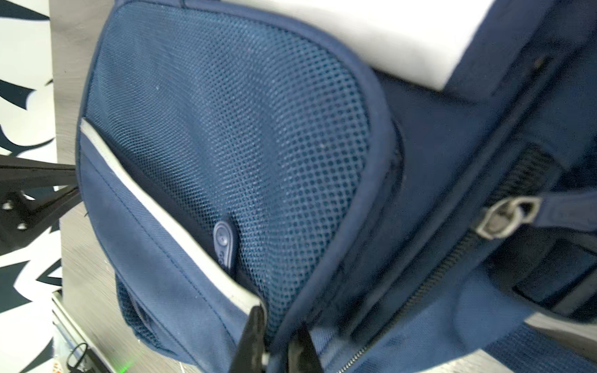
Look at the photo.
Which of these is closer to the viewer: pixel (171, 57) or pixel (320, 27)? pixel (320, 27)
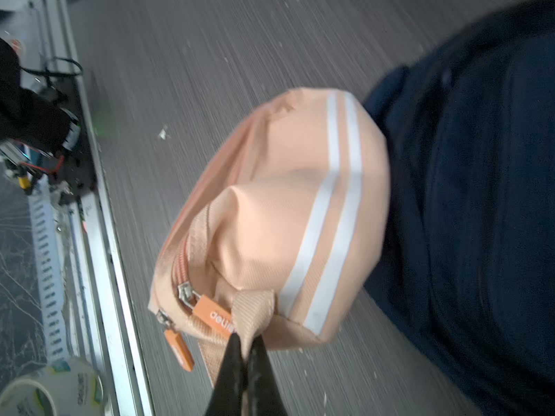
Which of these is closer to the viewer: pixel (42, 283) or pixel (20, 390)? pixel (20, 390)
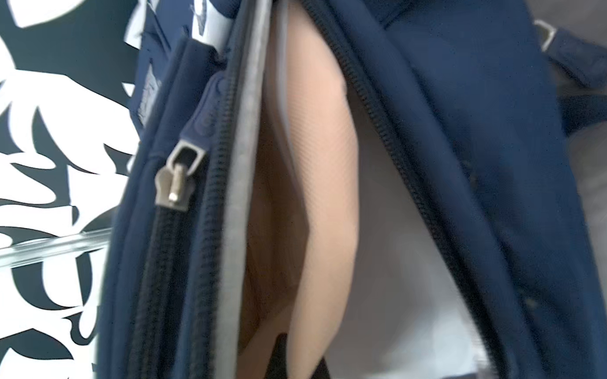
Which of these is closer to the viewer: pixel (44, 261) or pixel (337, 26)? pixel (337, 26)
